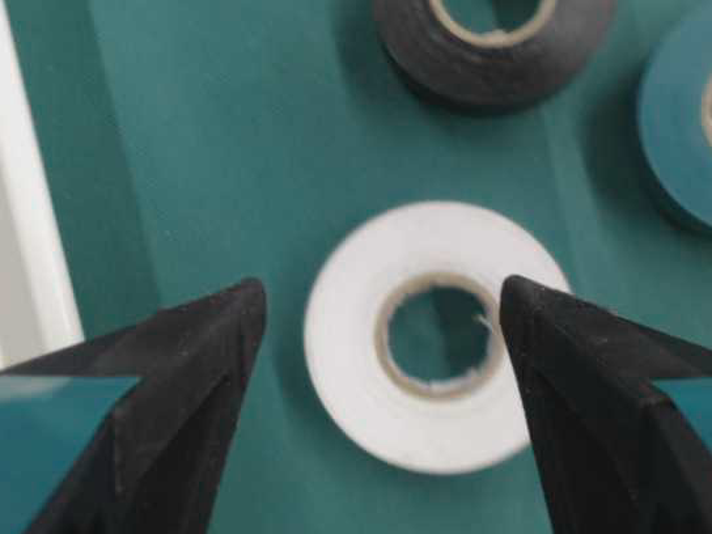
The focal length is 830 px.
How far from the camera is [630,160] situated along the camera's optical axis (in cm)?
24.9

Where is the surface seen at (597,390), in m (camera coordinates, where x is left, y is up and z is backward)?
(-0.032, -0.016, -0.109)

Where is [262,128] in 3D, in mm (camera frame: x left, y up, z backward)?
(29, 43, -258)

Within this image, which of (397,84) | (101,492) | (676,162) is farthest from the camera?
(397,84)

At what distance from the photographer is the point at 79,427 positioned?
0.300ft

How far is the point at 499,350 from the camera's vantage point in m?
0.233

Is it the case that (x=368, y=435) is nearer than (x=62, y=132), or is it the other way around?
(x=368, y=435)

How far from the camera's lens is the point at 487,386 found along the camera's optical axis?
0.759 ft

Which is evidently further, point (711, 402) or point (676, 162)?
point (676, 162)

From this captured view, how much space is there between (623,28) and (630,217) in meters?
0.058

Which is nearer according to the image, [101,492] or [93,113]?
[101,492]

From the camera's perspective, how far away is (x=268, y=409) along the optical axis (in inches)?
9.97

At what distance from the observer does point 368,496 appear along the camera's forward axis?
250 mm

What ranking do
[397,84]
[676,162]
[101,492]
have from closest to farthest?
[101,492], [676,162], [397,84]

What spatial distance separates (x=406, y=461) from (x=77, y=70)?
0.158m

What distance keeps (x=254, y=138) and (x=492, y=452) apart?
11.8 centimetres

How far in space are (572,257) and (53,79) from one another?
6.73 inches

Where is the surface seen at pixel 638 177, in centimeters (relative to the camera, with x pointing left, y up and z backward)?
(-8.4, 2.7, -24.7)

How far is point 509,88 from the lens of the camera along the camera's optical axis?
0.235 metres

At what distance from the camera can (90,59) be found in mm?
263

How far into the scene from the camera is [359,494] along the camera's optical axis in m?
0.250

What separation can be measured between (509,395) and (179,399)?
0.443 feet

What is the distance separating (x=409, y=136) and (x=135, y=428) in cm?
17.3
